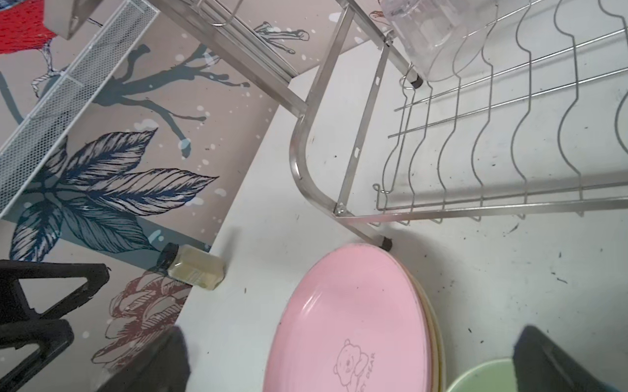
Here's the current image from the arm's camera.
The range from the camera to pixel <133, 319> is 74.5 centimetres.
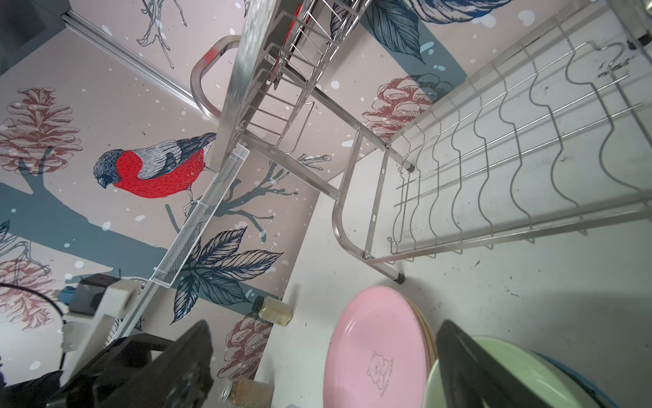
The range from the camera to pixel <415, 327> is 28.1 centimetres.
